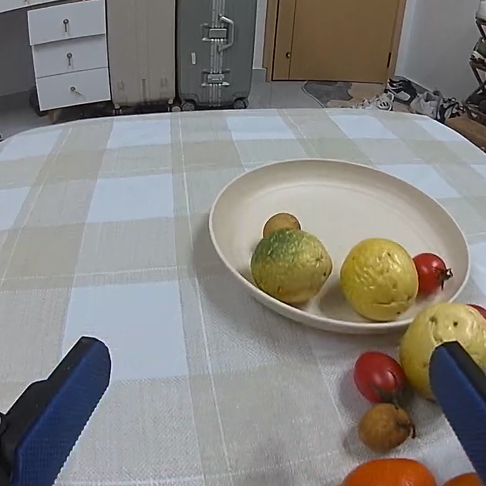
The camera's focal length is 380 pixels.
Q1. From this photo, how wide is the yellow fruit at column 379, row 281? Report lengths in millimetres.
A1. 46 mm.

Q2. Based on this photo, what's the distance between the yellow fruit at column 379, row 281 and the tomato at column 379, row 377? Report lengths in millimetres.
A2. 56 mm.

